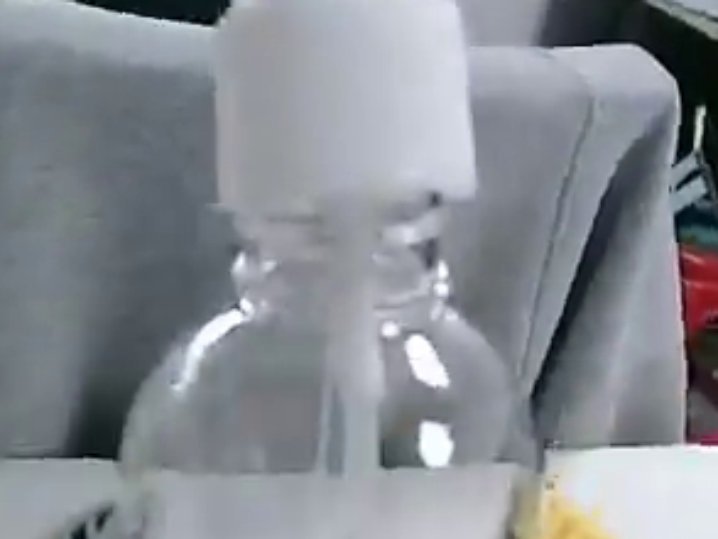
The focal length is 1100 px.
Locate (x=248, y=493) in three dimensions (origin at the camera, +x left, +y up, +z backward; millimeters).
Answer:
(10, -21, -101)

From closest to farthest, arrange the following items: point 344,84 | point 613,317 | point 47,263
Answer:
1. point 344,84
2. point 47,263
3. point 613,317

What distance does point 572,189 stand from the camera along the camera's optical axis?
0.493m

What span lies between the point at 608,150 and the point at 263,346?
41.4 centimetres

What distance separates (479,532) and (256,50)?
48 millimetres

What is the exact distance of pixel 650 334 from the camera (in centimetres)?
54.5

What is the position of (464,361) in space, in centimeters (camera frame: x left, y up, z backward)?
(-1.0, -0.9, -10.4)

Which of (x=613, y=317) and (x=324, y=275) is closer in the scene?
(x=324, y=275)

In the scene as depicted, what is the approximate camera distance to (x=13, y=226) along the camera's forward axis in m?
0.391

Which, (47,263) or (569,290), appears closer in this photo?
(47,263)

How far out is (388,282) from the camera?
0.098m

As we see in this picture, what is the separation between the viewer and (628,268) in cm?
52.5

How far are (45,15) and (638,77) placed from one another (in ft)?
0.844

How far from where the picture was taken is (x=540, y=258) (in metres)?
0.504

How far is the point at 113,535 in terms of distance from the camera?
4.55 inches

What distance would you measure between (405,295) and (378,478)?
0.017 meters

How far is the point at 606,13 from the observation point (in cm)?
219.7

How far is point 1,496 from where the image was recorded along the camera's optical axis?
1.377 ft

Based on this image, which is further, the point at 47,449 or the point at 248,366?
the point at 47,449

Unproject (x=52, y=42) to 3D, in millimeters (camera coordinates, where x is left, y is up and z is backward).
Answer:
(101, 75, -361)

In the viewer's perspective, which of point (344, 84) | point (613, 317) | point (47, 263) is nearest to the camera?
point (344, 84)

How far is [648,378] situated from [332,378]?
47.8 centimetres

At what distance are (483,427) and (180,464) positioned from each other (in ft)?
0.095
